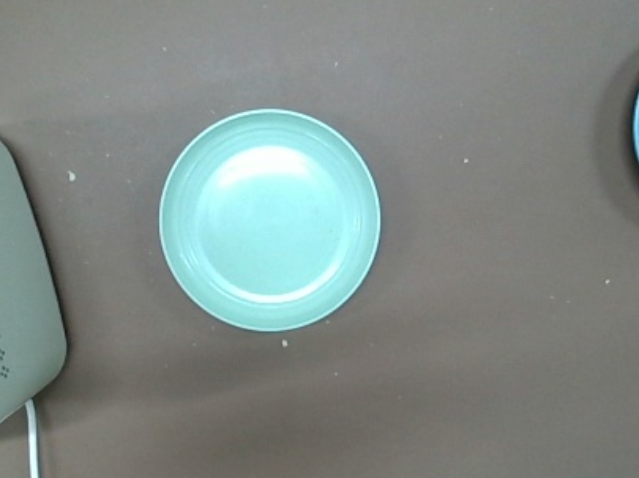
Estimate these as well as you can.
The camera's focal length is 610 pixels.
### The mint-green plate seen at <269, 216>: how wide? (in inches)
Around 7.7 inches

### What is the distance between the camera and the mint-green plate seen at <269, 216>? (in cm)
Around 56.3 centimeters

